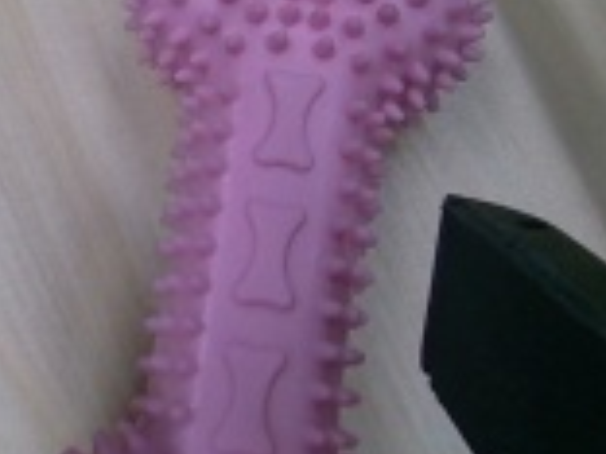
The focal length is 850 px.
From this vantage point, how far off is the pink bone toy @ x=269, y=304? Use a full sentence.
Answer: From the viewpoint of this photo, the pink bone toy @ x=269, y=304 is 12.3 centimetres away.
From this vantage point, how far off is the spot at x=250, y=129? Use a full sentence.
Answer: From the viewpoint of this photo, the spot at x=250, y=129 is 12.9 centimetres away.
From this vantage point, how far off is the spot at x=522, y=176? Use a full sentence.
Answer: From the viewpoint of this photo, the spot at x=522, y=176 is 16.3 centimetres away.
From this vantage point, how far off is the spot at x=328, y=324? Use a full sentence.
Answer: From the viewpoint of this photo, the spot at x=328, y=324 is 12.6 centimetres away.
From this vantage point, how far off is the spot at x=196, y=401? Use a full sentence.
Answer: From the viewpoint of this photo, the spot at x=196, y=401 is 11.9 centimetres away.
